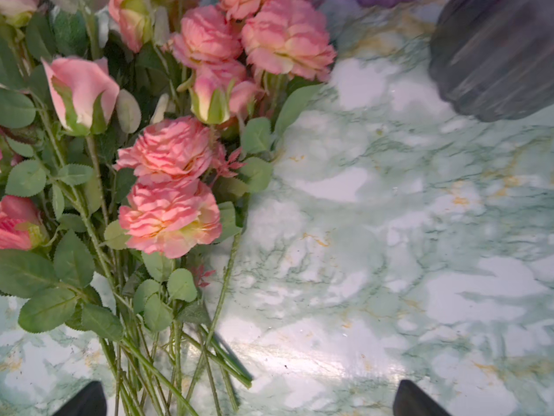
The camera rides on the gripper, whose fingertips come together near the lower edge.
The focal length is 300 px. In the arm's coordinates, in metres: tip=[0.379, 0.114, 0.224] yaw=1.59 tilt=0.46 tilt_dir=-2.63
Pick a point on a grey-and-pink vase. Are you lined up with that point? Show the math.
Grey-and-pink vase: at (536, 43)
Spot straight below the gripper: (291, 269)
Offset right in the image ≈ 0.137 m
Offset up in the image ≈ 0.142 m
Image right, in the arm's axes = (cos(yaw), sin(yaw)) = (cos(1.59), sin(1.59)) = (-0.019, 1.000)
Image up, in the arm's axes = (-sin(yaw), cos(yaw)) = (-1.000, -0.019)
Move = offset right × image right + offset up × image up = 0.137 × (-0.019, 1.000) + 0.142 × (-1.000, -0.019) = (-0.145, 0.134) m
Goal = tip + move = (0.379, 0.114) + (-0.145, 0.134) = (0.234, 0.248) m
Length of the move = √((-0.145)² + 0.134²) = 0.197 m
Lined up (within 0.02 m)? 0.197 ≥ 0.02, so no
